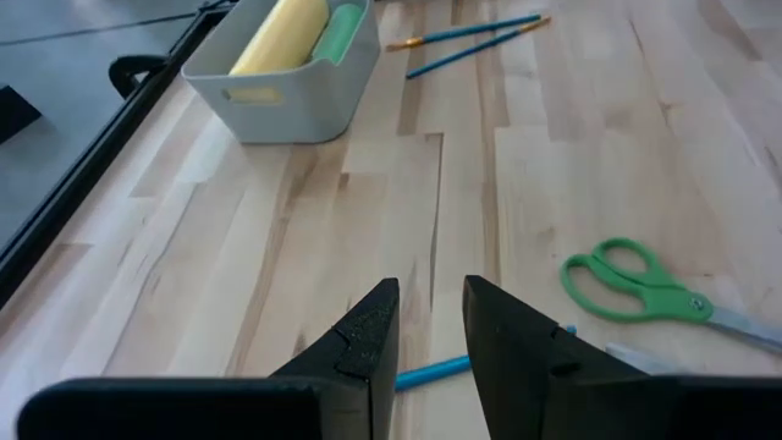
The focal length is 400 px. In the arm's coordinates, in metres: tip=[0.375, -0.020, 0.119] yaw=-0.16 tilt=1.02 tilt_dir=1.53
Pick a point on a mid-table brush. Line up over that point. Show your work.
Mid-table brush: at (428, 369)
Spot straight below the gripper: (461, 409)
Gap right in the image ≈ -0.017 m
Gap up in the image ≈ 0.022 m
Image right, in the arm's axes = (cos(yaw), sin(yaw)) = (cos(-0.16), sin(-0.16)) = (0.987, -0.159)
Image up, in the arm's axes = (-sin(yaw), cos(yaw)) = (0.159, 0.987)
Move = gap right × image right + gap up × image up = -0.017 × (0.987, -0.159) + 0.022 × (0.159, 0.987) = (-0.013, 0.024) m
Target = tip + move = (0.375, -0.020) + (-0.013, 0.024) = (0.362, 0.004) m
Distance to move = √((-0.013)² + 0.024²) = 0.027 m
Lined up before moving (within 0.02 m)? 0.027 ≥ 0.02, so no
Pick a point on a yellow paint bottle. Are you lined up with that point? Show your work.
Yellow paint bottle: at (284, 31)
Spot straight below the gripper: (461, 409)
Gap right in the image ≈ -0.125 m
Gap up in the image ≈ 0.308 m
Image right, in the arm's axes = (cos(yaw), sin(yaw)) = (cos(-0.16), sin(-0.16)) = (0.987, -0.159)
Image up, in the arm's axes = (-sin(yaw), cos(yaw)) = (0.159, 0.987)
Move = gap right × image right + gap up × image up = -0.125 × (0.987, -0.159) + 0.308 × (0.159, 0.987) = (-0.074, 0.324) m
Target = tip + move = (0.375, -0.020) + (-0.074, 0.324) = (0.301, 0.304) m
Distance to move = √((-0.074)² + 0.324²) = 0.332 m
Lined up (within 0.02 m)? 0.332 ≥ 0.02, so no
